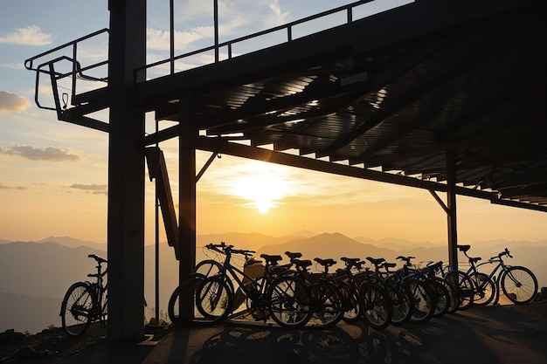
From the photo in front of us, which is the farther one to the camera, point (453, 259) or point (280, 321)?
point (453, 259)

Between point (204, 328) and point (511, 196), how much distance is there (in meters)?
13.5

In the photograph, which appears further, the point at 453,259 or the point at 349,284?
the point at 453,259

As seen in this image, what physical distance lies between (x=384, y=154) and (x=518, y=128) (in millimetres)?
3324

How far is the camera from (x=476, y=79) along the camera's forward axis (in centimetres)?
718

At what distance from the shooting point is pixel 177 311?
6.94 meters

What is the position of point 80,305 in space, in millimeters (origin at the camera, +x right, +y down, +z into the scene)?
(-2888, 1847, 7719)

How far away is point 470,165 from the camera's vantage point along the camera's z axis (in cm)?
1210

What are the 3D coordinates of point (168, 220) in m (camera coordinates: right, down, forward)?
(-1.56, 0.57, 7.64)

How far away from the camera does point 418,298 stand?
7738 mm

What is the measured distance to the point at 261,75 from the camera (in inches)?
255

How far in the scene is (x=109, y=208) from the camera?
6984 mm

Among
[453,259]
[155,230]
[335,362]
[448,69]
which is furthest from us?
[453,259]

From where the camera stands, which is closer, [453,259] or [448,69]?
[448,69]

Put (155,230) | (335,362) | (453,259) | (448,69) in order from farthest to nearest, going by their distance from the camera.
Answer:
(453,259), (155,230), (448,69), (335,362)

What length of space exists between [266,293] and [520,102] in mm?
5161

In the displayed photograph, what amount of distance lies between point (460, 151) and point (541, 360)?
6961mm

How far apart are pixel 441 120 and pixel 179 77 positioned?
16.3 ft

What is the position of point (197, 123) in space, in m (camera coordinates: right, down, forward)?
(-1.06, -0.82, 7.21)

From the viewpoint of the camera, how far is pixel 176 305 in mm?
6938

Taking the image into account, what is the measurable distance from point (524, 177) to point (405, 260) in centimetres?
701

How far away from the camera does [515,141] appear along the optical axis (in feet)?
35.7

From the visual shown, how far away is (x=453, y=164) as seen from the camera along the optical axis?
1110 centimetres
